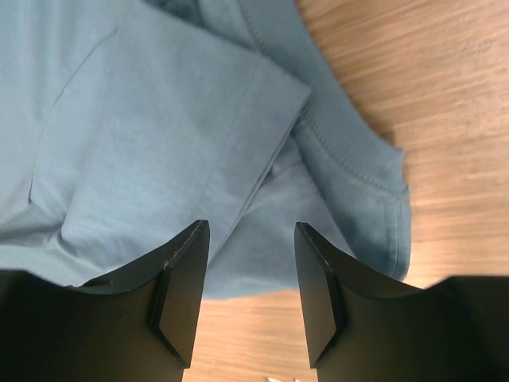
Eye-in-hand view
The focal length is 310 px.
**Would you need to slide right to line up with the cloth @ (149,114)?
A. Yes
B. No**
B

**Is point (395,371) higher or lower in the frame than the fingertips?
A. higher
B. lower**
B

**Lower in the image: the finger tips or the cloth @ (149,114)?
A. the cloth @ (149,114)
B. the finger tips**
B

